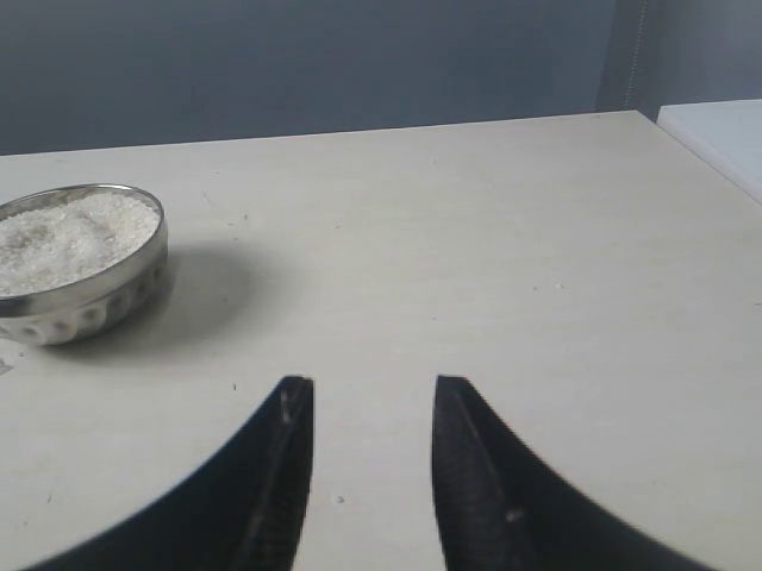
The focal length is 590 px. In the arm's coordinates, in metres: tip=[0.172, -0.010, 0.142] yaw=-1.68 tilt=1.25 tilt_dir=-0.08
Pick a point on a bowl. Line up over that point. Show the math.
Bowl: at (75, 265)
Going straight down, the gripper lands: below the image
Gap right in the image ≈ -0.197 m
Gap up in the image ≈ 0.214 m
Image right, in the arm's axes = (cos(yaw), sin(yaw)) = (cos(-1.68), sin(-1.68)) = (-0.109, -0.994)
Image up, in the arm's axes = (-sin(yaw), cos(yaw)) = (0.994, -0.109)
Move = gap right · image right + gap up · image up = -0.197 · (-0.109, -0.994) + 0.214 · (0.994, -0.109) = (0.234, 0.172) m
Goal = tip + move = (0.172, -0.010) + (0.234, 0.172) = (0.406, 0.162) m
Distance to move = √(0.234² + 0.172²) = 0.290 m
Lined up before the move (within 0.02 m)? 0.290 ≥ 0.02, so no
